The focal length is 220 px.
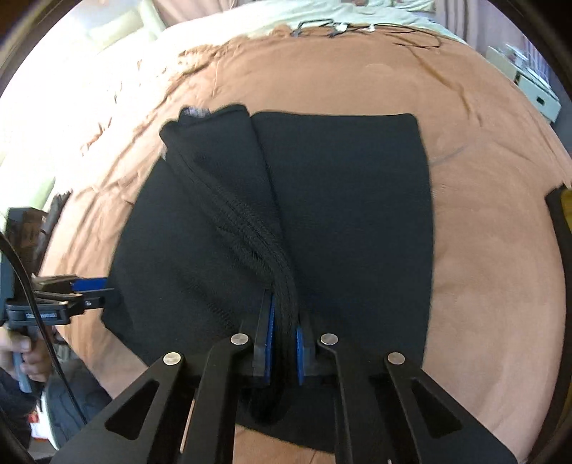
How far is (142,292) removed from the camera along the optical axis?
227 millimetres

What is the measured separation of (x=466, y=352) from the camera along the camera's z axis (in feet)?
0.49

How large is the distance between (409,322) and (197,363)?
0.18m

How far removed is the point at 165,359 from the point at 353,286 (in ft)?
0.55

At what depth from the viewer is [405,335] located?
174 mm

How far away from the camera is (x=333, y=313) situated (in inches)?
7.68

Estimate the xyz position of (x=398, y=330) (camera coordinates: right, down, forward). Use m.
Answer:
(0.103, 0.079, 0.177)

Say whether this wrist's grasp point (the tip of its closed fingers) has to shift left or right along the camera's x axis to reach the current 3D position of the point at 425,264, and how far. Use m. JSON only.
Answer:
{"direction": "right", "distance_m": 0.137}

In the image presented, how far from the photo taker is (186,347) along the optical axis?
0.20m

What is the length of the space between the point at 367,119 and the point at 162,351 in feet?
1.25

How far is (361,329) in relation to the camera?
7.28 inches

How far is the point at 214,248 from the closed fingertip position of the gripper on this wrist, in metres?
0.12

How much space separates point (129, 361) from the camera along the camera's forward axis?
213 millimetres

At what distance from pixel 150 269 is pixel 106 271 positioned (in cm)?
16.5

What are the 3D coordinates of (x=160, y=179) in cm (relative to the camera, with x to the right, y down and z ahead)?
(-18.0, -9.1, 28.5)

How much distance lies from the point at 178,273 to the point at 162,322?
5.8 cm

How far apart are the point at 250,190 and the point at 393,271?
168 mm

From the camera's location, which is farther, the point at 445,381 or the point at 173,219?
the point at 173,219

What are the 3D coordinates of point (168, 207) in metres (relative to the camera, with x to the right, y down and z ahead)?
(-0.146, -0.045, 0.259)

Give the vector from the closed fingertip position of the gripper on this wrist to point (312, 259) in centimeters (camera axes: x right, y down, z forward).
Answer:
(2.5, -2.0, 8.5)

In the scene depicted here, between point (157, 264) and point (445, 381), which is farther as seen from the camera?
point (157, 264)

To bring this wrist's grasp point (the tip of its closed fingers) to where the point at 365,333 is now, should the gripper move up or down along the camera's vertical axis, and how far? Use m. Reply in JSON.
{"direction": "down", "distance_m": 0.044}

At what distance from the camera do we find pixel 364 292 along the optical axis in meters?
0.20

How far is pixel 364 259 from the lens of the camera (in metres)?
0.21
